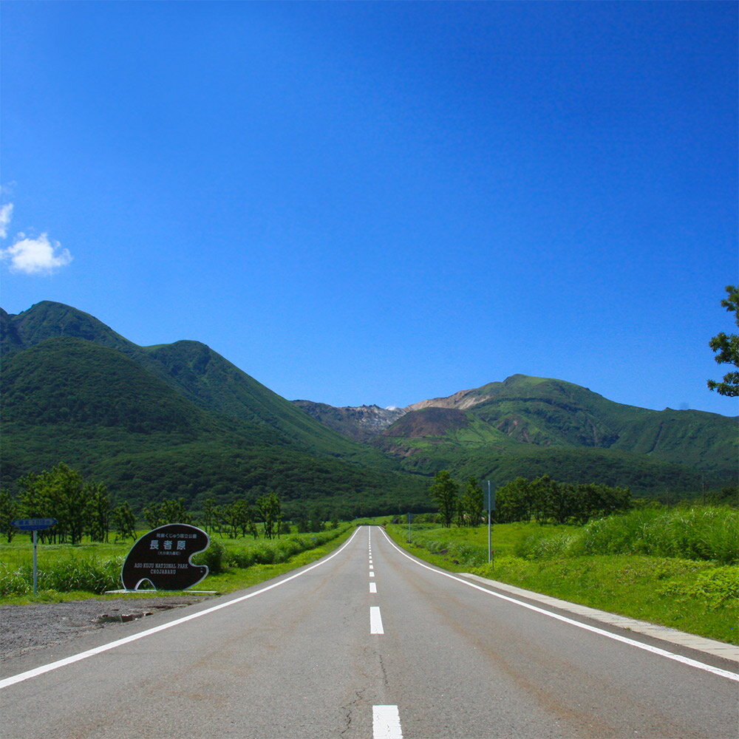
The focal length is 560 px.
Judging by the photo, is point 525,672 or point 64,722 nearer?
point 64,722

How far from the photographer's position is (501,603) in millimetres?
12500

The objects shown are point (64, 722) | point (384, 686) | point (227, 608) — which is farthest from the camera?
point (227, 608)

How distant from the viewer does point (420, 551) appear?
1962 inches

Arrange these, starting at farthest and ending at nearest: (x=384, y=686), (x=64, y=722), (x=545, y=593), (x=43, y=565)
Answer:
(x=43, y=565) → (x=545, y=593) → (x=384, y=686) → (x=64, y=722)

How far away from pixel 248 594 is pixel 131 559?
4.05 m

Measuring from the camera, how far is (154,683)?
5.30 meters

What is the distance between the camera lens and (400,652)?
694 cm

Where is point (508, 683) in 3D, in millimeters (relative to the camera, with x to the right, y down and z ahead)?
(1339, 3032, 5406)

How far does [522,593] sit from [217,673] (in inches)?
437

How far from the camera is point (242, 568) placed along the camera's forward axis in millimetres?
28578

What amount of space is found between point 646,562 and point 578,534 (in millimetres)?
7669

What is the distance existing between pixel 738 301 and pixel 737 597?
22.4 m

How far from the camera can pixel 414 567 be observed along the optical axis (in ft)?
102

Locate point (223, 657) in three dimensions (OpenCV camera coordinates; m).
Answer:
(-1.70, 3.35, 6.52)

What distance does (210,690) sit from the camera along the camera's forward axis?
510 cm

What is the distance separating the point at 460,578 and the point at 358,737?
19096 mm

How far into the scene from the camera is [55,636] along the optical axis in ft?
26.4

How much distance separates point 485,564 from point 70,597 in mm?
16888

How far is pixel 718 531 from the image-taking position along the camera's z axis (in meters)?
13.5

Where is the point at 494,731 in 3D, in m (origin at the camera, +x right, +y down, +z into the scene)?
(0.91, 2.64, 4.07)

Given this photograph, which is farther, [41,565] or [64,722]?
[41,565]

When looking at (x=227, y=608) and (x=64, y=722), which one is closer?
(x=64, y=722)
